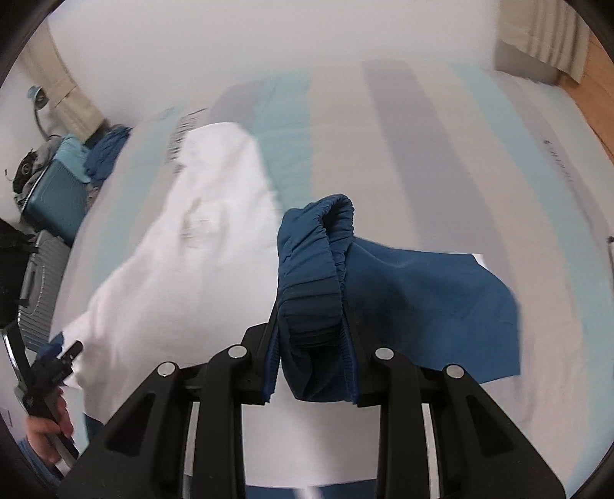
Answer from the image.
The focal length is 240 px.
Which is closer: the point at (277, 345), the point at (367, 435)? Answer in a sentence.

Looking at the point at (277, 345) and the point at (367, 435), the camera sits closer to the point at (277, 345).

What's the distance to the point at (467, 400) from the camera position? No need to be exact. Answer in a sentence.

Measured from the camera, the point at (467, 400) is 0.05 m away.

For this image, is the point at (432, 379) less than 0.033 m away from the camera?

no

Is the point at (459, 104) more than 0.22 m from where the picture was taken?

yes

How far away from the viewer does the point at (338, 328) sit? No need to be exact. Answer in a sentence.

From where the picture was taken, the point at (338, 328) is about 0.10 m away.

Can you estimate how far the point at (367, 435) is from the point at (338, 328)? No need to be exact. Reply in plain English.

Straight-line distance, the point at (338, 328) to the point at (367, 435): 0.19 m.

